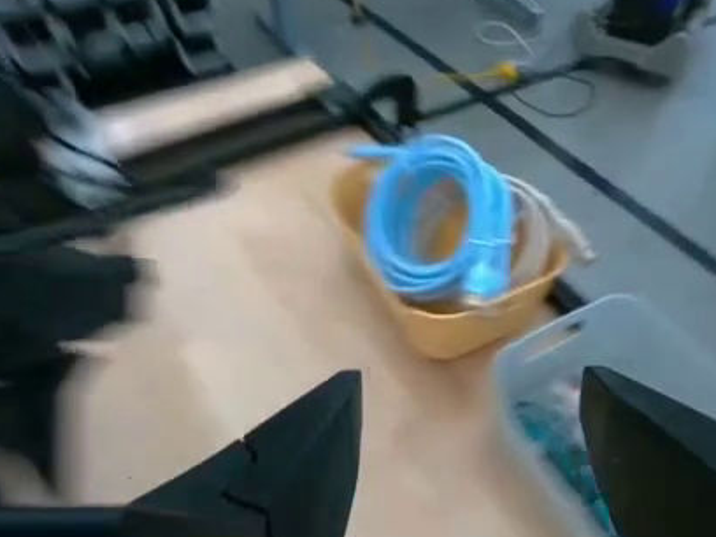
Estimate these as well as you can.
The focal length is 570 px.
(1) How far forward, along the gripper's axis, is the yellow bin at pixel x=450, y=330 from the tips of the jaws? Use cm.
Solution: About 30.1cm
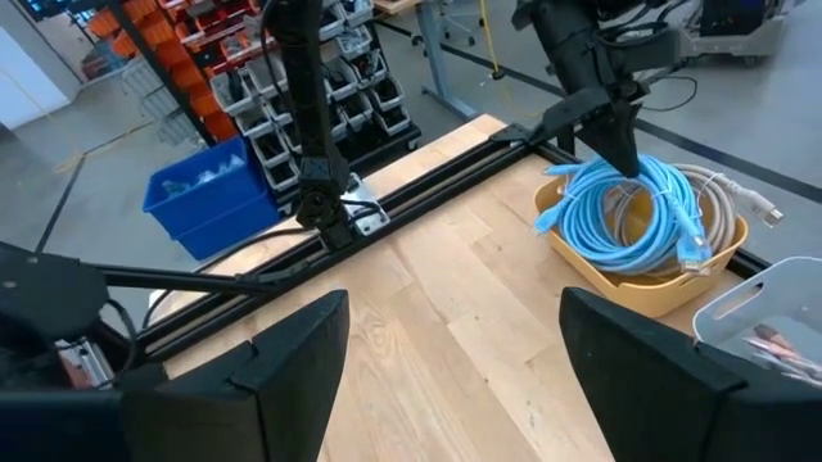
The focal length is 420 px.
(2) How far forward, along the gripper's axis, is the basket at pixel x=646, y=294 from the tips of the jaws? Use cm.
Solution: About 26.9cm
